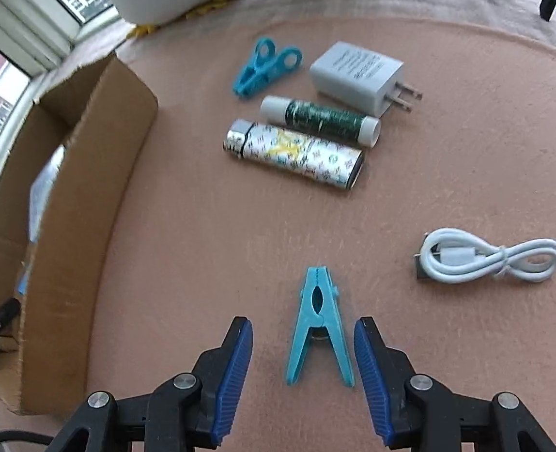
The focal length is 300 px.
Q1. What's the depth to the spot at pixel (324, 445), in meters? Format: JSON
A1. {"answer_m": 0.112}

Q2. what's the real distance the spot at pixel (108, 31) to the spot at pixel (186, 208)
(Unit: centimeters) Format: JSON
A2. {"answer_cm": 47.5}

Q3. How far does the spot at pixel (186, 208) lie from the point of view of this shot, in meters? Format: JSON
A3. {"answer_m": 0.179}

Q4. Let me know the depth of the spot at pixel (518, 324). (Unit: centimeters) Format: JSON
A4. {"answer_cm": 10.1}

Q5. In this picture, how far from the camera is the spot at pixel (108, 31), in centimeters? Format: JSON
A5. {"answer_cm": 38.9}

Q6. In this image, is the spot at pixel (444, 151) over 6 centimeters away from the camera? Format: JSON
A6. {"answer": true}

